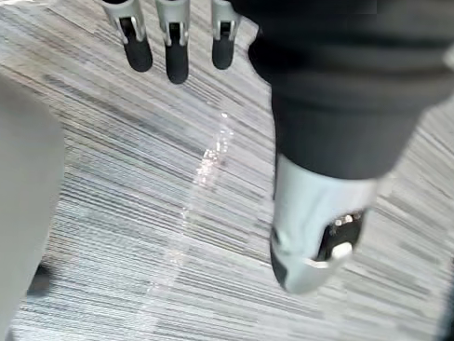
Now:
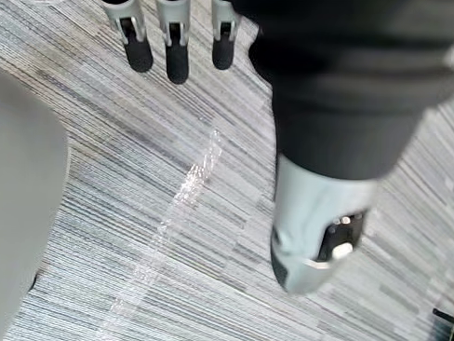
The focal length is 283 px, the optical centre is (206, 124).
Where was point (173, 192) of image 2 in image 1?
[191, 178]
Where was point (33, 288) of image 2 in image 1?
[72, 281]
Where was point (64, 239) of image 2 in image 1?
[95, 234]
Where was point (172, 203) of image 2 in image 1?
[191, 188]
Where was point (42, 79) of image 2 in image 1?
[49, 84]
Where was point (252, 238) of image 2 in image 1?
[272, 212]
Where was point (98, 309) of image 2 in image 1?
[135, 294]
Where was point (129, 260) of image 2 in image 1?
[158, 246]
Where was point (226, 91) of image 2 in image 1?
[231, 72]
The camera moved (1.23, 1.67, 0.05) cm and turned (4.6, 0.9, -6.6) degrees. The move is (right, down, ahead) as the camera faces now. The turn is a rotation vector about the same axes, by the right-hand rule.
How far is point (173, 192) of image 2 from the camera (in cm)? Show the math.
Same point in image 1: (191, 178)
Lens distortion: small
Without the rotation = (191, 178) rotated by (-4.6, -0.9, 6.6) degrees = (179, 200)
Disparity in y = 200 - 192 = 8 px, too small to triangulate
Depth ≈ 62.1 cm
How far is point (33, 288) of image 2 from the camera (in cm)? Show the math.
Same point in image 1: (72, 281)
Lens distortion: small
Without the rotation = (72, 281) rotated by (-4.6, -0.9, 6.6) degrees = (40, 296)
Disparity in y = 296 - 288 = 8 px, too small to triangulate
Depth ≈ 50.2 cm
